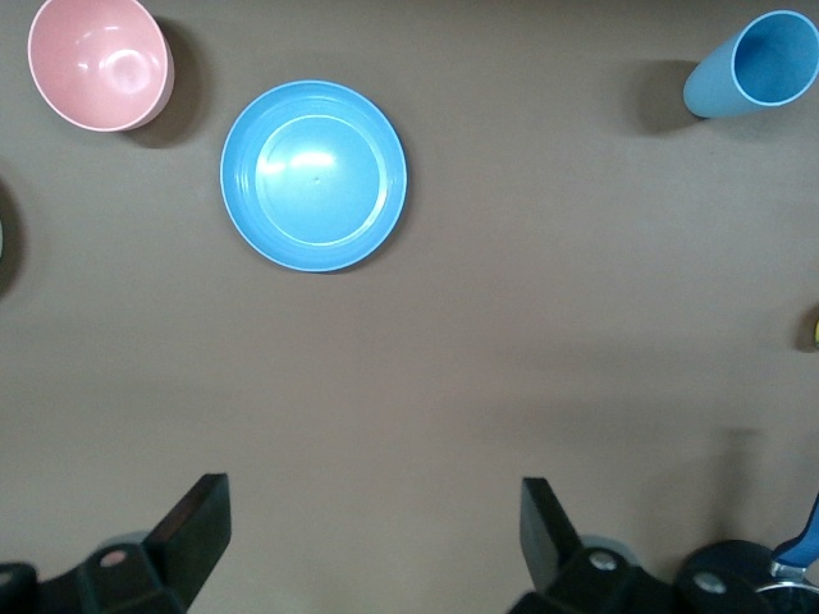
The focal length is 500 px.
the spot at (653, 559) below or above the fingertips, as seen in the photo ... below
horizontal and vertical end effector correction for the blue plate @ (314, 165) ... left 4 in and up 7 in
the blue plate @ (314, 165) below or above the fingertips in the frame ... above
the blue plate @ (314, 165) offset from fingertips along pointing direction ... 16 in
